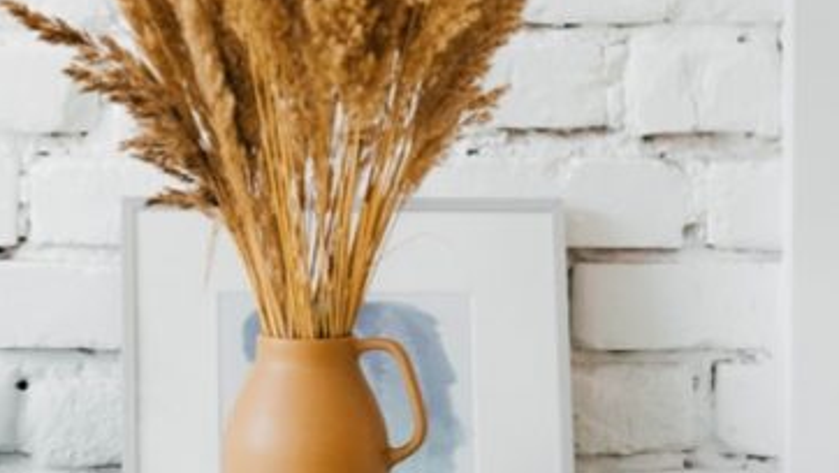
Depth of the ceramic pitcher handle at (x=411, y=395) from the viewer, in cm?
182.4
